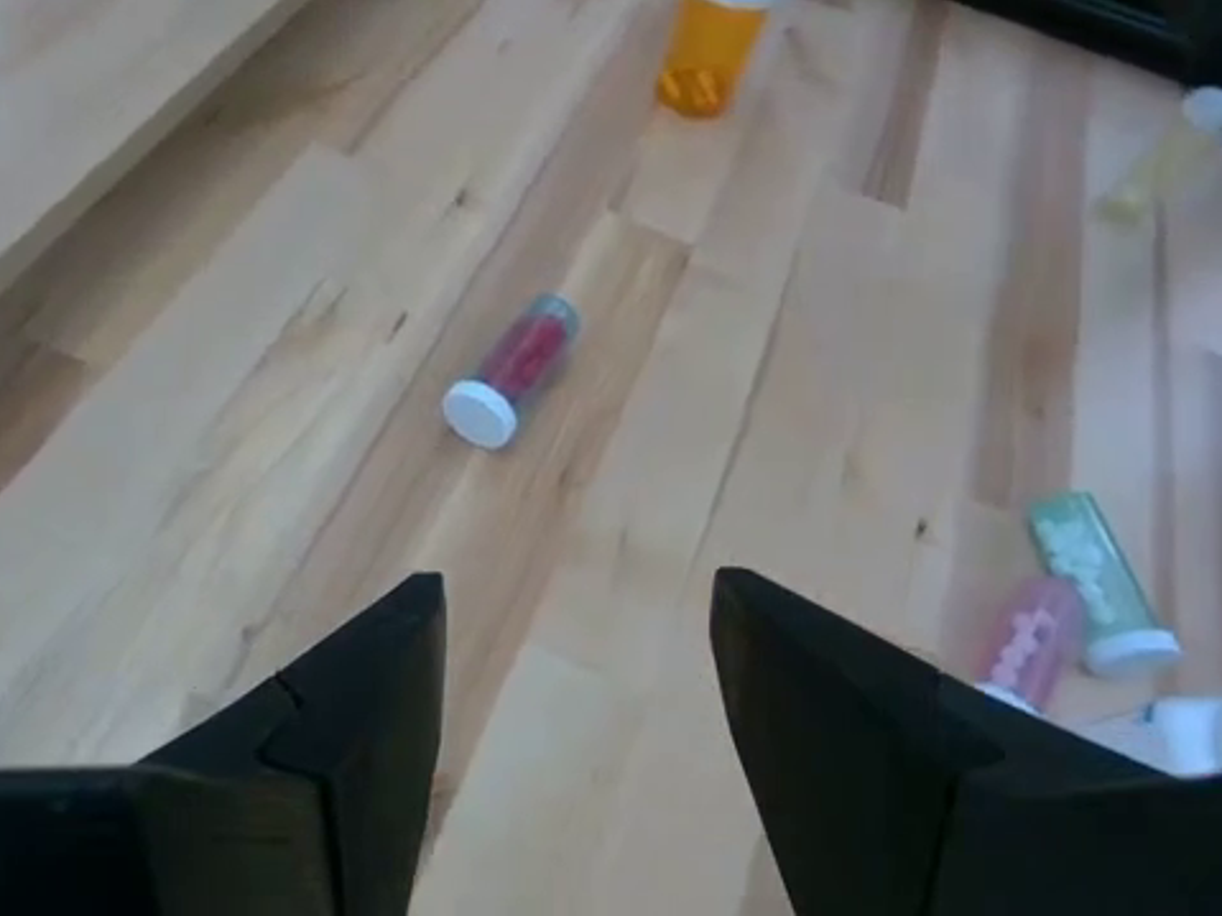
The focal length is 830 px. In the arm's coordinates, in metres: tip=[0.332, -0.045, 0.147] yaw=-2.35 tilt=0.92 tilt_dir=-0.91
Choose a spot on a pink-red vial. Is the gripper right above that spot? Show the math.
Pink-red vial: at (485, 401)
Spot straight below the gripper: (448, 813)
Gap right in the image ~ 0.004 m
Gap up in the image ~ 0.128 m
Image right, in the arm's axes = (cos(yaw), sin(yaw)) = (cos(-2.35), sin(-2.35)) = (-0.703, -0.711)
Image up, in the arm's axes = (-sin(yaw), cos(yaw)) = (0.711, -0.703)
Move = gap right * image right + gap up * image up = 0.004 * (-0.703, -0.711) + 0.128 * (0.711, -0.703) = (0.088, -0.093) m
Target = tip + move = (0.332, -0.045) + (0.088, -0.093) = (0.420, -0.138) m
Distance to move = sqrt(0.088**2 + (-0.093)**2) = 0.128 m
Lined up (within 0.02 m)? 0.128 >= 0.02, so no
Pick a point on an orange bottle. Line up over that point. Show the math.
Orange bottle: at (713, 70)
Spot straight below the gripper: (448, 813)
Gap right in the image ~ 0.112 m
Gap up in the image ~ 0.337 m
Image right, in the arm's axes = (cos(yaw), sin(yaw)) = (cos(-2.35), sin(-2.35)) = (-0.703, -0.711)
Image up, in the arm's axes = (-sin(yaw), cos(yaw)) = (0.711, -0.703)
Move = gap right * image right + gap up * image up = 0.112 * (-0.703, -0.711) + 0.337 * (0.711, -0.703) = (0.161, -0.317) m
Target = tip + move = (0.332, -0.045) + (0.161, -0.317) = (0.493, -0.362) m
Distance to move = sqrt(0.161**2 + (-0.317)**2) = 0.356 m
Lined up before the move (within 0.02 m)? 0.356 >= 0.02, so no
